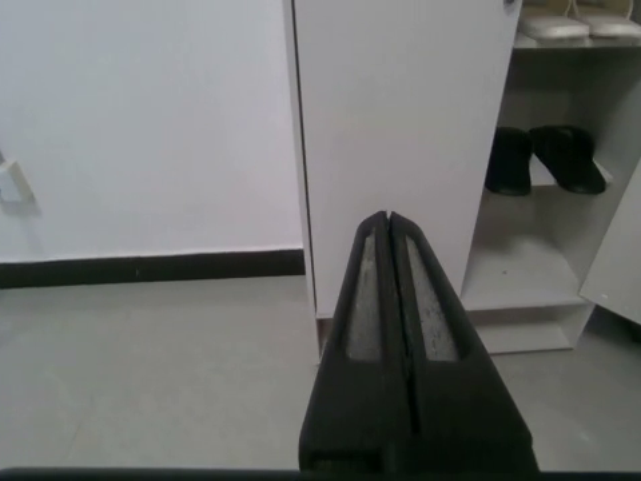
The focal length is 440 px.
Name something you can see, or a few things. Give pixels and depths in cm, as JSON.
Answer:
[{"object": "closed door", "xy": [393, 120], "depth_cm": 54.3}]

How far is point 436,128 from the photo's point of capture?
0.553 m

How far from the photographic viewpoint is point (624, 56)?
64.9cm

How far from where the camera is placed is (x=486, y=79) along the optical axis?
1.702 ft

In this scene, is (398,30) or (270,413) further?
(270,413)

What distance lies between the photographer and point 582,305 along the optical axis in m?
0.799

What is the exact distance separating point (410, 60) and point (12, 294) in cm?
104.2

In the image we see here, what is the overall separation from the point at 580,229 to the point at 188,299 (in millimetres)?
824

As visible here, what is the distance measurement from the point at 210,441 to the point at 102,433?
0.198 meters

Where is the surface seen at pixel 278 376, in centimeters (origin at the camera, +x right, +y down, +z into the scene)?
(-8.0, 26.4, 86.3)

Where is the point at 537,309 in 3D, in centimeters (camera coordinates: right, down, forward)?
(46.6, 14.8, 91.2)

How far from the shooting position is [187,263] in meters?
1.026

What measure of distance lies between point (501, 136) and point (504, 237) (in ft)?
0.804

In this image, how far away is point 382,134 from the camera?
0.554 metres

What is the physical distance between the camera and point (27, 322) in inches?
39.54

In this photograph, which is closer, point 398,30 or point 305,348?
point 398,30

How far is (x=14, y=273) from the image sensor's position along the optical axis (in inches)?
41.10

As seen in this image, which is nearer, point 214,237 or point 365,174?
point 365,174
